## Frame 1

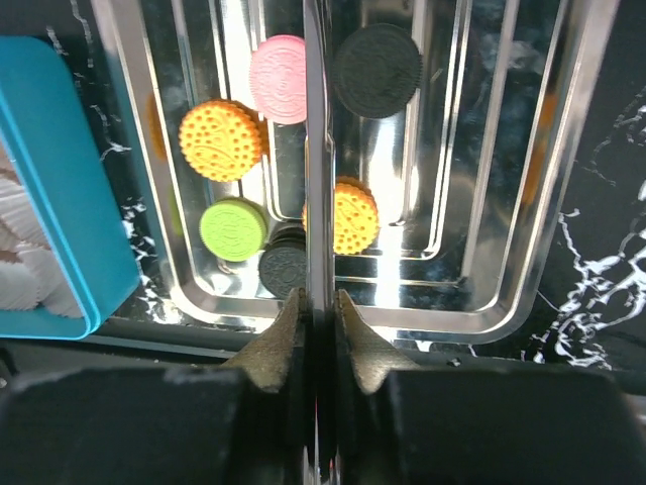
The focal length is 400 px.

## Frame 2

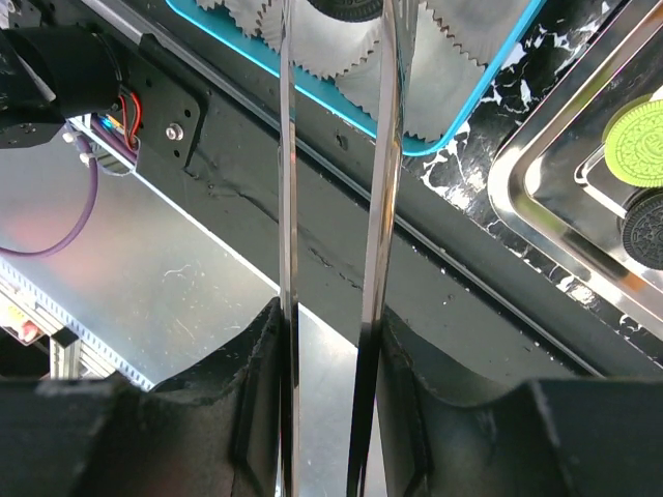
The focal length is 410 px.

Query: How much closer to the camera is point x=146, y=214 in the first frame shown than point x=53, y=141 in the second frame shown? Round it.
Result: 14 centimeters.
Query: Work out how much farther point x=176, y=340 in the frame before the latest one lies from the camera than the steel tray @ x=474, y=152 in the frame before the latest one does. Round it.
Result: 13 centimeters.
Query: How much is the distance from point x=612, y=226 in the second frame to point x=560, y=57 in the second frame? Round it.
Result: 10 centimeters.
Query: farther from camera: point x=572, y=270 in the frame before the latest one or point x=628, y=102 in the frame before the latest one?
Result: Point x=572, y=270 in the frame before the latest one.
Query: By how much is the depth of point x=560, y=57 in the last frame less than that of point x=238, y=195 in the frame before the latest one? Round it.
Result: 6 centimeters.
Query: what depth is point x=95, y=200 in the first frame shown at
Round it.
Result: 26 centimeters.
